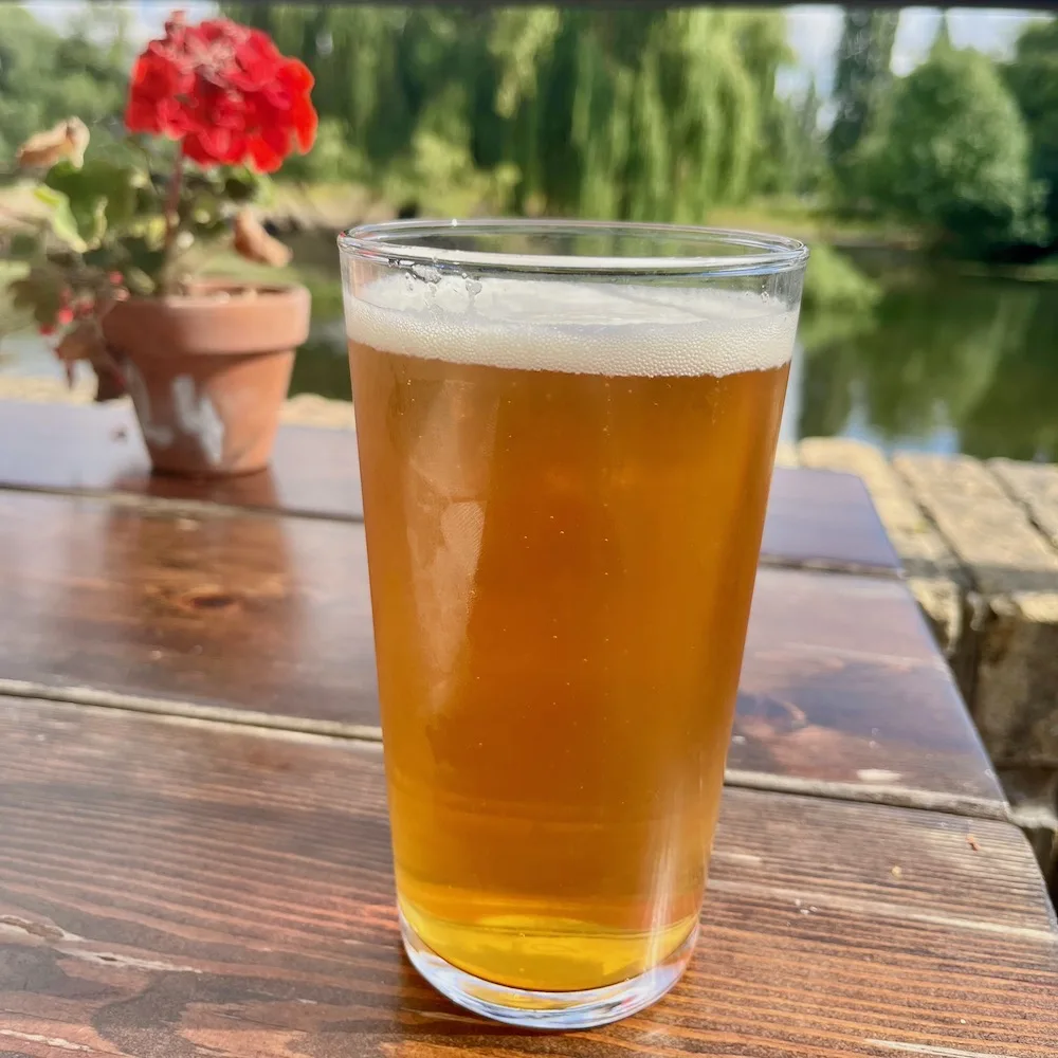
1. The terracotta flower pot or the white foam head, farther from camera?
terracotta flower pot
2. What's the real length of the pint glass, longest dimension? [m] Leave out the unit.
0.157
3. Can you tell whether the pint glass is broader than 0.2 m? Yes or no?
No
